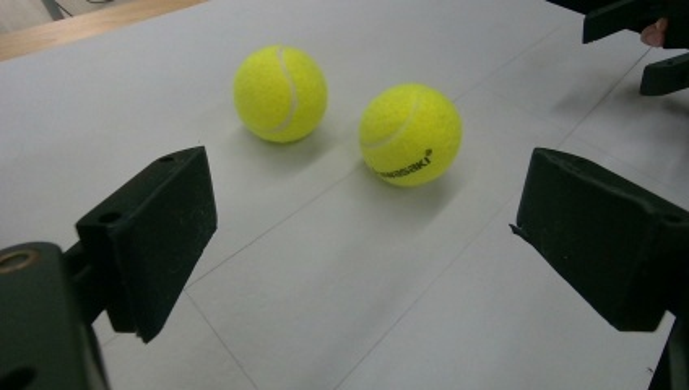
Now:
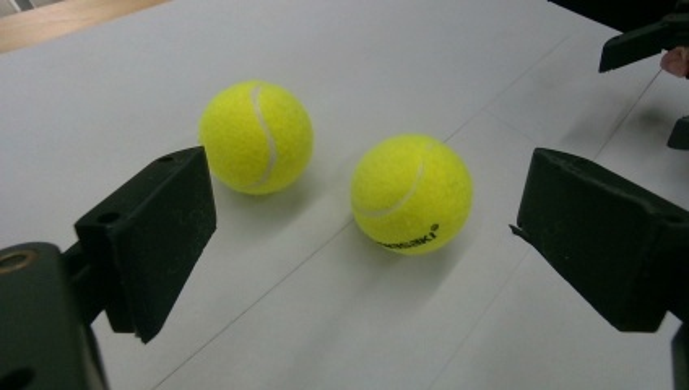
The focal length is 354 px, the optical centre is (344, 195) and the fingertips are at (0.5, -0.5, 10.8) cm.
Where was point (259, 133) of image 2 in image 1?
[284, 81]
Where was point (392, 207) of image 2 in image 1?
[392, 135]
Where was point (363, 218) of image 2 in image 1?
[368, 151]
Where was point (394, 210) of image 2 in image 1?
[394, 137]
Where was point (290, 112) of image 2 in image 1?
[308, 68]
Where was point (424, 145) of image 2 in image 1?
[420, 87]
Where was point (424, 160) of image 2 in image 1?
[419, 97]
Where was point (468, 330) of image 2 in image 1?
[461, 249]
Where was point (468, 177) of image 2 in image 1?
[457, 115]
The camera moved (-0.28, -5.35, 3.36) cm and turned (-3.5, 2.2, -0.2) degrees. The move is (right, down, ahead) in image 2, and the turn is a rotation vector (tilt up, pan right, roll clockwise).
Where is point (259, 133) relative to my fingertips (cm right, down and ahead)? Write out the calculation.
Match in image 1: (284, 81)
Lens distortion: small
Corrected for the turn = (284, 81) rotated by (3.5, -2.2, 0.2) degrees = (269, 55)
Shift in y = 55 - 133 = -78 px
Pixels from centre = 55 - 195 = -140 px
Depth = (focal length * move down - pixels from centre * move ahead) / shift = (354 * (-5.35) - (-140) * 3.36) / (-78) = (-1893.9 - (-470.4)) / (-78) = -1423.5 / (-78) = 18.2 cm
Right of the camera = (x - centre x) * depth / focal length = (259 - 344) * 18.2 / 354 = -4.4 cm
Down from the camera = (y - centre y) * depth / focal length = (133 - 195) * 18.2 / 354 = -3.2 cm
Offset = (right, down, depth) - fingertips = (-4.4, -3.2, 18.2) - (0.5, -0.5, 10.8) = (-4.9, -2.7, 7.4) cm
Would closing now pinch that exact spot? no
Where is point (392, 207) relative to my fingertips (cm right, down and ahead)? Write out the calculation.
Match in image 1: (392, 135)
Lens distortion: small
Corrected for the turn = (392, 135) rotated by (3.5, -2.2, 0.2) degrees = (379, 113)
Shift in y = 113 - 207 = -94 px
Pixels from centre = 113 - 195 = -82 px
Depth = (focal length * move down - pixels from centre * move ahead) / shift = (354 * (-5.35) - (-82) * 3.36) / (-94) = (-1893.9 - (-275.52)) / (-94) = -1618.38 / (-94) = 17.2 cm
Right of the camera = (x - centre x) * depth / focal length = (392 - 344) * 17.2 / 354 = 2.3 cm
Down from the camera = (y - centre y) * depth / focal length = (207 - 195) * 17.2 / 354 = 0.6 cm
Offset = (right, down, depth) - fingertips = (2.3, 0.6, 17.2) - (0.5, -0.5, 10.8) = (1.8, 1.1, 6.4) cm
Would closing now pinch that exact spot? no
